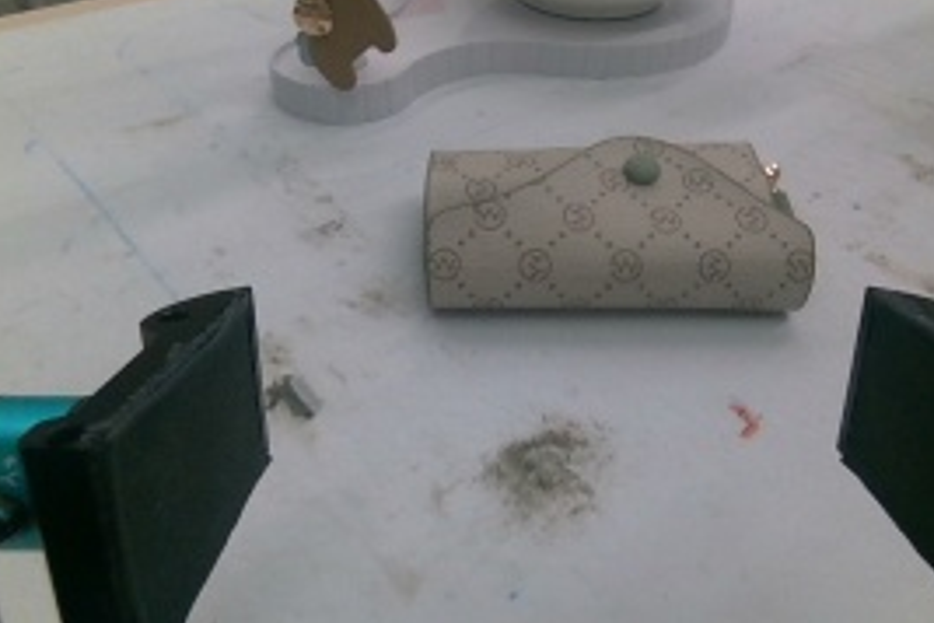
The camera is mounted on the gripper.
farther item, the beige patterned key case vs the keychain: the keychain
longest side of the beige patterned key case: 103 mm
Distance (the beige patterned key case at pixel [627, 225], the keychain at pixel [344, 26]): 137 mm
